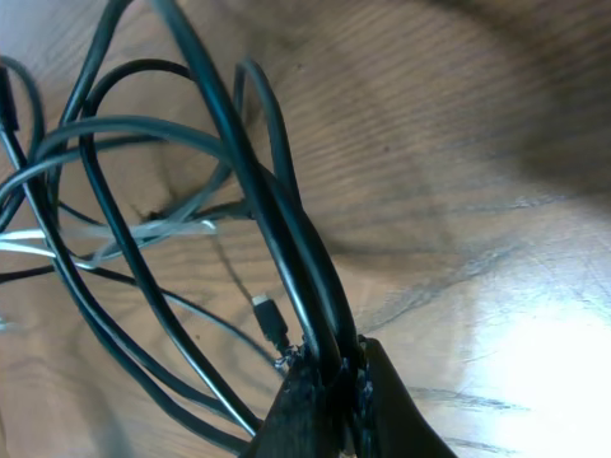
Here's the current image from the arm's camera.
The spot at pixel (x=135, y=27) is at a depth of 296 mm.
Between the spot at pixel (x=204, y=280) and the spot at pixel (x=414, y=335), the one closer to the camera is the spot at pixel (x=414, y=335).
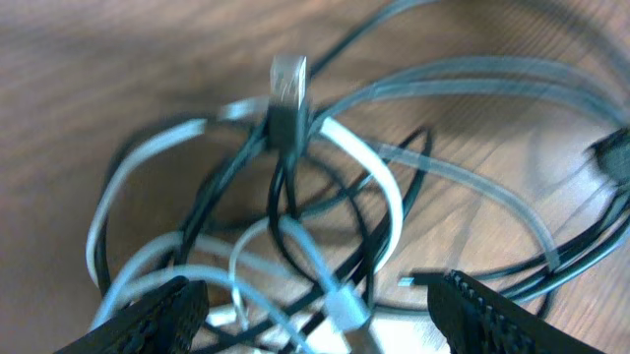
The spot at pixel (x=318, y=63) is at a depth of 239 mm.
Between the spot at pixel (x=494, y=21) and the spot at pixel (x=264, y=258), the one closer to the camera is the spot at pixel (x=264, y=258).
